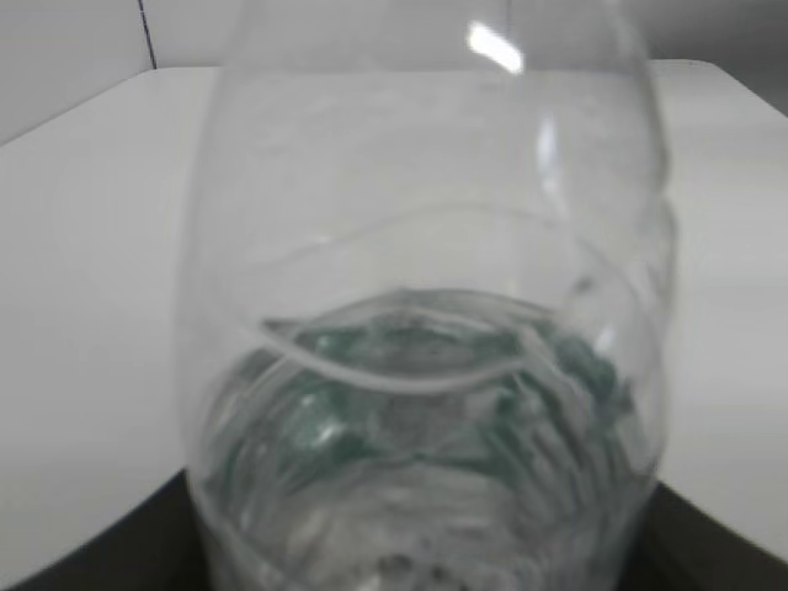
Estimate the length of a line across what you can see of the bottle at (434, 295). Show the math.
Actual span ≈ 21.9 cm
Endpoints: (180, 295), (670, 295)
Span in pixels = 670 - 180 = 490 px
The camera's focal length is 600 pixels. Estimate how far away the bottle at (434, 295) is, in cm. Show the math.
Distance from the camera = focal length * actual span / span in pixels = 600 * 21.9 / 490 = 26.8 cm
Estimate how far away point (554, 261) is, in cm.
29.1
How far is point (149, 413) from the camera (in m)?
0.217
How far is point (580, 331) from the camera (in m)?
0.248
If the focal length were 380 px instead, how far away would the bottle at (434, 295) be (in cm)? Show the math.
Distance from the camera = focal length * actual span / span in pixels = 380 * 21.9 / 490 = 17.0 cm
